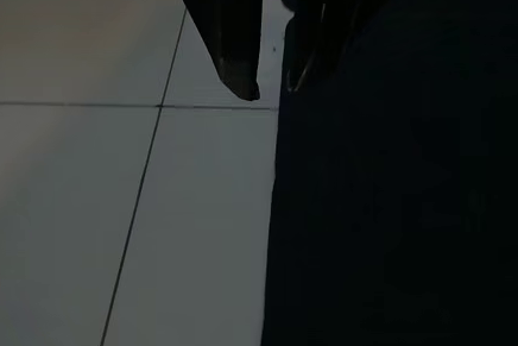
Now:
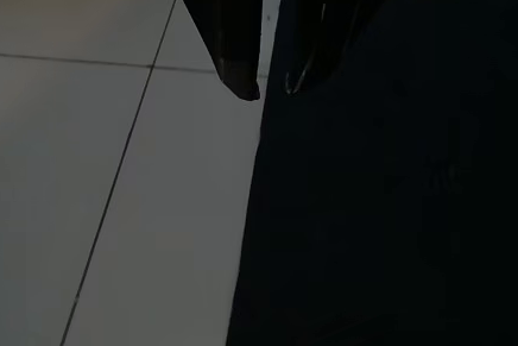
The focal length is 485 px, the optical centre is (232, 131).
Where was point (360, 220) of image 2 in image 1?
[385, 253]
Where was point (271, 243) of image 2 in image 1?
[296, 282]
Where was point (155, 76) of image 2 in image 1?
[164, 115]
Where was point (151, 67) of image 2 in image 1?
[160, 106]
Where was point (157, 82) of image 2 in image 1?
[167, 121]
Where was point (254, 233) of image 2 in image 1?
[279, 273]
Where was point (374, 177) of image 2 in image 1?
[396, 207]
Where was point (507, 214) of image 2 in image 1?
out of view
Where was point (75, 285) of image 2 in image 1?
[99, 338]
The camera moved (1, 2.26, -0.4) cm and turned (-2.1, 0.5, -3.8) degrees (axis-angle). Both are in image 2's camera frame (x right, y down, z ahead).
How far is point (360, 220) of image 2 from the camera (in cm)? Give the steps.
Match in image 1: (385, 253)
Lens distortion: small
Without the rotation = (385, 253) rotated by (2.1, -0.5, 3.8) degrees = (371, 244)
Shift in y = 244 - 220 = 24 px
Pixels from centre = 244 - 131 = 113 px
Depth = (focal length · move down - pixels from centre · move ahead) / shift = (485 · 2.26 - 113 · (-0.4)) / 24 = (1096.1 - (-45.2)) / 24 = 1141.3 / 24 = 47.6 cm
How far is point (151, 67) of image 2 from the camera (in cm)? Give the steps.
Match in image 1: (160, 106)
Lens distortion: small
Without the rotation = (160, 106) rotated by (2.1, -0.5, 3.8) degrees = (158, 83)
Shift in y = 83 - 67 = 16 px
Pixels from centre = 83 - 131 = -48 px
Depth = (focal length · move down - pixels from centre · move ahead) / shift = (485 · 2.26 - (-48) · (-0.4)) / 16 = (1096.1 - 19.2) / 16 = 1076.9 / 16 = 67.3 cm
